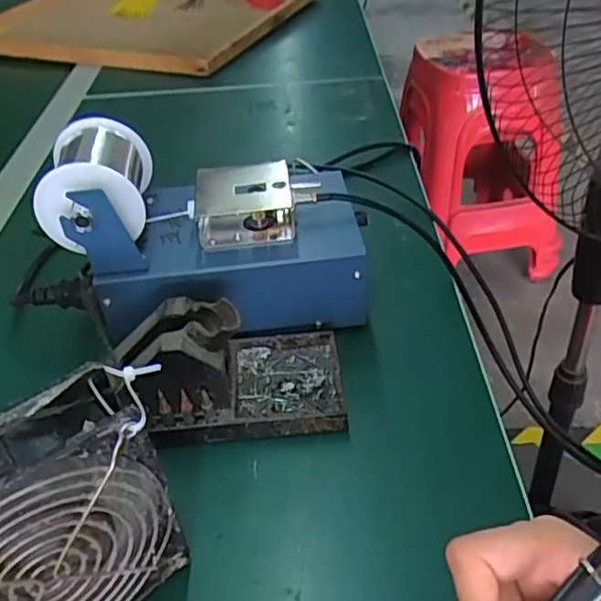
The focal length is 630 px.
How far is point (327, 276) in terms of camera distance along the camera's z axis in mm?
420

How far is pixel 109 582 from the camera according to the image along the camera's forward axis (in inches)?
11.44

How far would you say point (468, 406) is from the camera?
409mm

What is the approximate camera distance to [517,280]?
1.647 meters

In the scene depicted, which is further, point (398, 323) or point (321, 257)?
point (398, 323)

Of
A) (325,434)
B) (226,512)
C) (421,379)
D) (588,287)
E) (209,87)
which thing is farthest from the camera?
(209,87)

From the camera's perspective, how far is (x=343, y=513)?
0.350 meters

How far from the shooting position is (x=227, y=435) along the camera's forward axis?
386mm

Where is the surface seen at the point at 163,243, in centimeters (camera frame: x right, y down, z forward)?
(-9.5, -4.0, 43.8)

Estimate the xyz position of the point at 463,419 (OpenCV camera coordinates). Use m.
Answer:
(0.104, 0.076, 0.402)

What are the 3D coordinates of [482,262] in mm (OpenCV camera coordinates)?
(457, -95, 1585)

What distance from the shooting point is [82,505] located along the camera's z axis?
25.7 cm

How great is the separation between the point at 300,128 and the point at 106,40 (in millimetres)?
565

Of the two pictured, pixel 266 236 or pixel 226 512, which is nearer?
pixel 226 512

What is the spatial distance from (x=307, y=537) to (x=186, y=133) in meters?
0.654

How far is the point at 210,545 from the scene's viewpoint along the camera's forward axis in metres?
0.335

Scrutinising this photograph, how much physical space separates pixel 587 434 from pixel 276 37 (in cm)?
98.1

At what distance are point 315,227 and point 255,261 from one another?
5.4cm

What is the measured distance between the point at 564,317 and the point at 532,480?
433 mm

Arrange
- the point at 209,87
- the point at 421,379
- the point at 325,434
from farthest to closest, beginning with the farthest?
the point at 209,87, the point at 421,379, the point at 325,434

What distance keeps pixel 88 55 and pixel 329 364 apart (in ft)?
2.419

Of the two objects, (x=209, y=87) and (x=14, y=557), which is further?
(x=209, y=87)

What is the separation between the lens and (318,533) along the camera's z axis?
1.116ft
